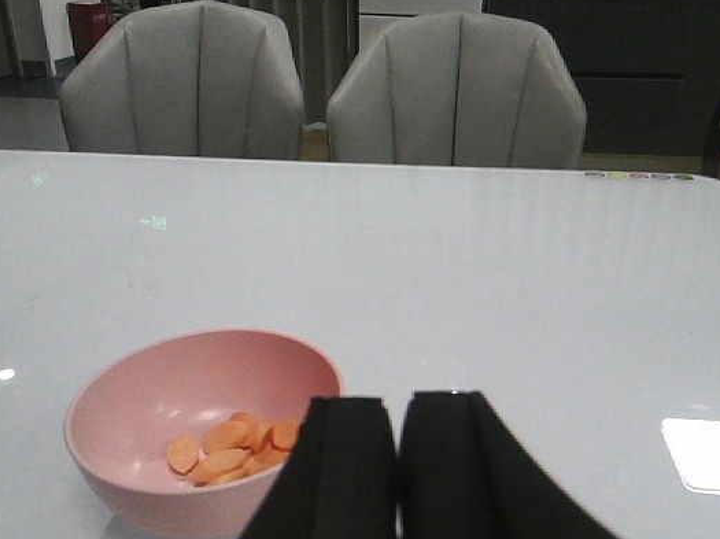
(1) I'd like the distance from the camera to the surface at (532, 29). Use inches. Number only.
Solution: 49.6
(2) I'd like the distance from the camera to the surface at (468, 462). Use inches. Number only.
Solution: 3.8
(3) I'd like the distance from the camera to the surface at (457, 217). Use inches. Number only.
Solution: 28.6
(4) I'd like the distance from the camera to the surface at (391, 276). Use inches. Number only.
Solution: 23.6
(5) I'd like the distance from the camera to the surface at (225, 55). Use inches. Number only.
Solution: 53.9
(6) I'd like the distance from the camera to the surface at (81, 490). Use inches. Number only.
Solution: 14.4
